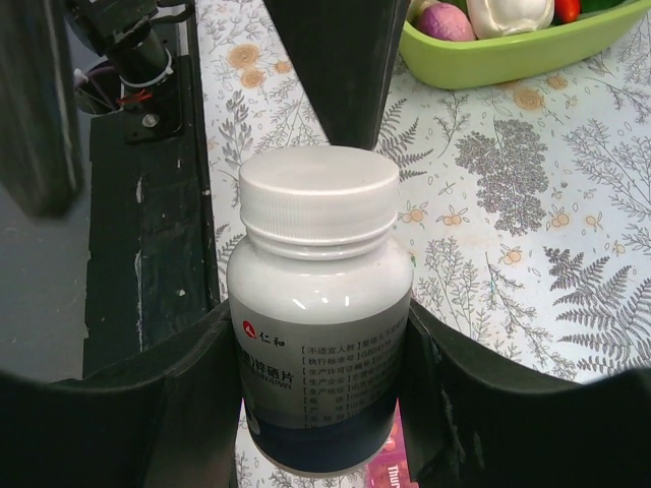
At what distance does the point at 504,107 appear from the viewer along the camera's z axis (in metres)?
0.418

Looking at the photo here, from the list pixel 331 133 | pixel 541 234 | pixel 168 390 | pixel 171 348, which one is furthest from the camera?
pixel 541 234

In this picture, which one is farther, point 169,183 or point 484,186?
point 169,183

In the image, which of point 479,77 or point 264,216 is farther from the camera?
point 479,77

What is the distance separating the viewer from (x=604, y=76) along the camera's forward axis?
42.0 cm

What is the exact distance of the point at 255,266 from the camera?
9.6 cm

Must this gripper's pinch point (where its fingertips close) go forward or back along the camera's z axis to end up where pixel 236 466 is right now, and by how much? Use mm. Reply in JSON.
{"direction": "forward", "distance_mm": 165}

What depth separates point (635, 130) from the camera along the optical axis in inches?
15.40

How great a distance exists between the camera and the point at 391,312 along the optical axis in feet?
0.321

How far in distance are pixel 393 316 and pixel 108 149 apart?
1.515 ft

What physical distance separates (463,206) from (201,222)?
259mm

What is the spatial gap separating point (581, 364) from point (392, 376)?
0.283m

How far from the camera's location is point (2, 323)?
0.385 metres

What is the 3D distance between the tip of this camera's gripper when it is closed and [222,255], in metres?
0.257

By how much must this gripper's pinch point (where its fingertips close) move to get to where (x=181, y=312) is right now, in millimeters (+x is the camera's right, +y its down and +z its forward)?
(-133, 41, 222)

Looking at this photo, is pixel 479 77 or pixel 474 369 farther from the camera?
pixel 479 77

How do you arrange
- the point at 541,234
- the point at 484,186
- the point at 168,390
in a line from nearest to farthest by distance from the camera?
the point at 168,390, the point at 541,234, the point at 484,186

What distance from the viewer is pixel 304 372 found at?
9.7 centimetres

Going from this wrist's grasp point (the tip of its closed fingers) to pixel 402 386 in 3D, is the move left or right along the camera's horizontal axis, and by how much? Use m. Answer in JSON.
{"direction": "right", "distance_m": 0.026}

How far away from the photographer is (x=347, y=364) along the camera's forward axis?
3.81 inches

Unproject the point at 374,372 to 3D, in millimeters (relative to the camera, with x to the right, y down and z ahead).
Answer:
(13, 32, 102)

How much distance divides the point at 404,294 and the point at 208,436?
5.8cm

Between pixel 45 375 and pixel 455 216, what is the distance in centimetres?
40.5

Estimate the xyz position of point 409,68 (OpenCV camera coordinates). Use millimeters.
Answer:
(92, -197, 436)

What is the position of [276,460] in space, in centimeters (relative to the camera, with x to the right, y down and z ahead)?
(-1.4, 6.1, 11.4)

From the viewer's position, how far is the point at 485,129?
0.409 meters

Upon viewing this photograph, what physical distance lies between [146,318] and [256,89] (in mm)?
280
